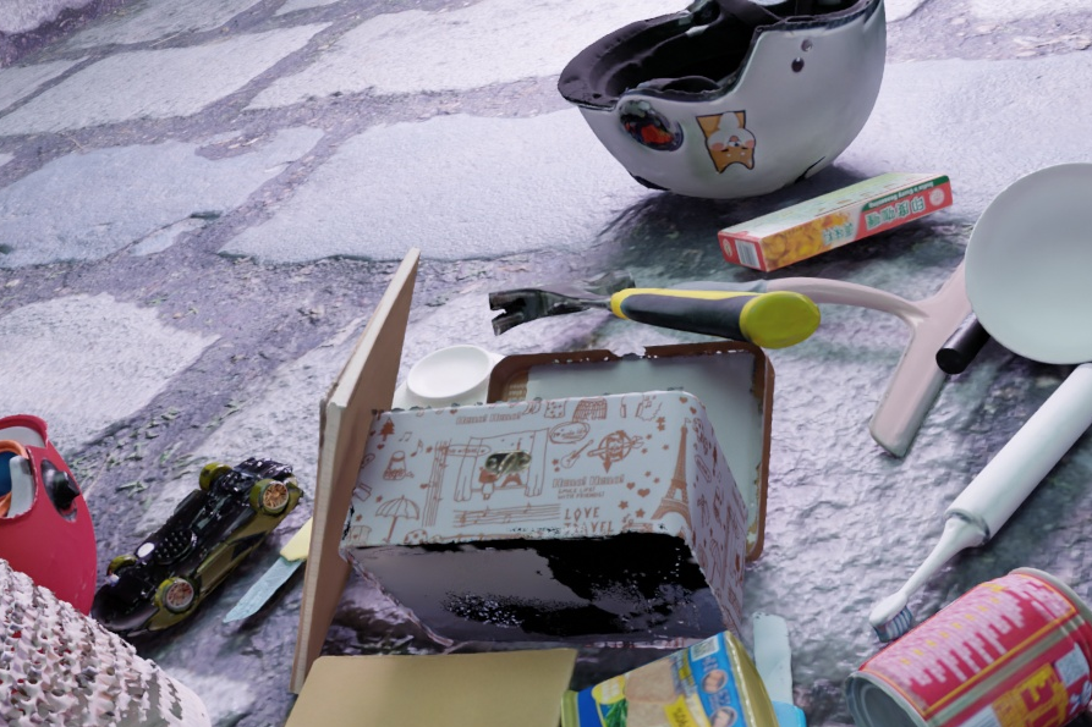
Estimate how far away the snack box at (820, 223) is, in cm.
83.7
